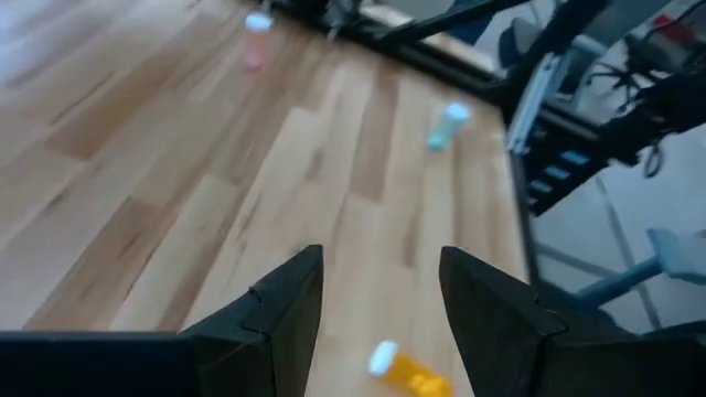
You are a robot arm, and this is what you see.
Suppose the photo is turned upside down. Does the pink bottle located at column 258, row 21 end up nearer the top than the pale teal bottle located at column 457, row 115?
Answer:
no
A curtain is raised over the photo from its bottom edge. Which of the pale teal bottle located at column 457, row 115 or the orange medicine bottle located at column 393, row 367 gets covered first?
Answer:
the orange medicine bottle
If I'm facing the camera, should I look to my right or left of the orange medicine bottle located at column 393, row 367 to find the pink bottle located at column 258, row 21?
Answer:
right
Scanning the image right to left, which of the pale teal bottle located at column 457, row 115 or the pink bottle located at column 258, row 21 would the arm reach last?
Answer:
the pink bottle
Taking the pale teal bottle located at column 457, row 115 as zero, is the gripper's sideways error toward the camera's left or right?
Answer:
left
